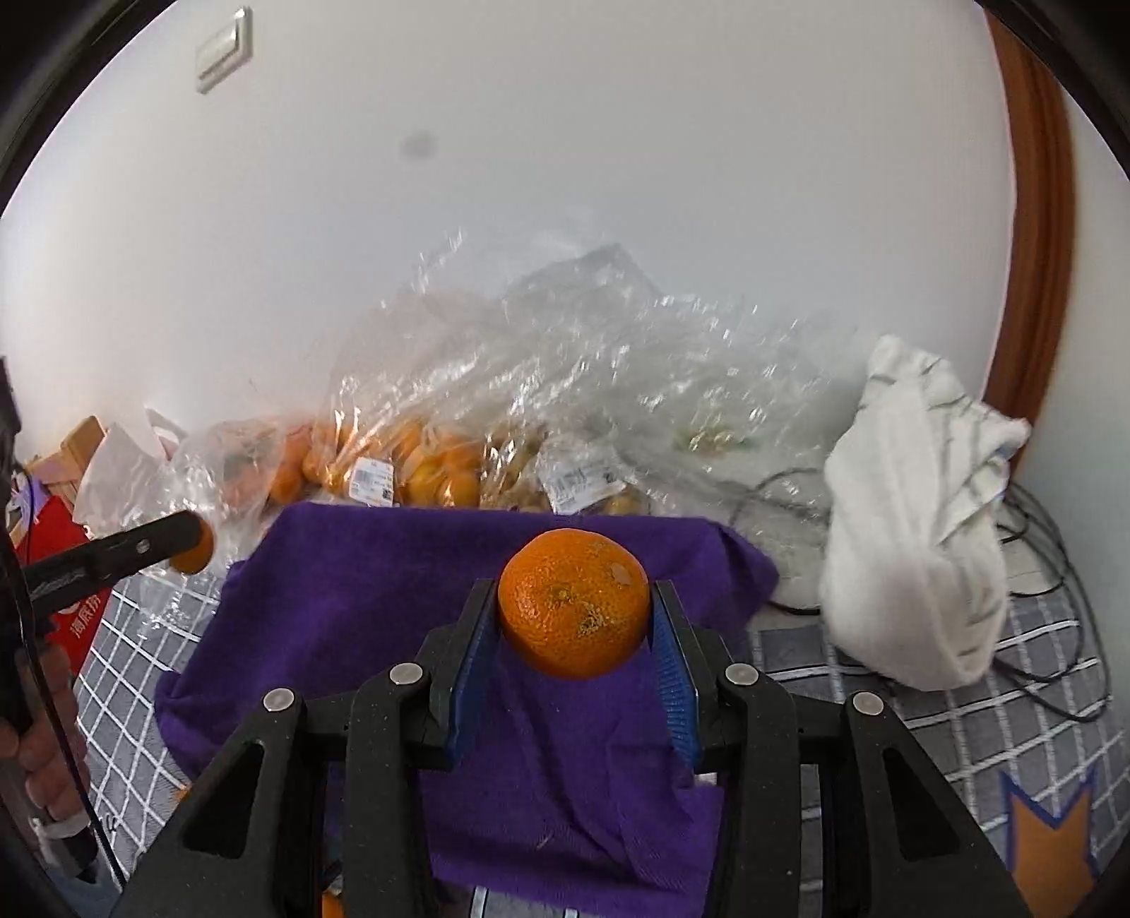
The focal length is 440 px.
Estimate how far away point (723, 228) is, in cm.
28.8
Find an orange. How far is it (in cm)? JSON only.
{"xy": [574, 597], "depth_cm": 10.1}
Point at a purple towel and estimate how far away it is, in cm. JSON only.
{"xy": [571, 801], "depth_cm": 16.2}
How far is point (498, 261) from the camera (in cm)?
32.1
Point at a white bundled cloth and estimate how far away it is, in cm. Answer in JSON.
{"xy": [912, 587], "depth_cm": 16.0}
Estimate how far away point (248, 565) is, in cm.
25.7
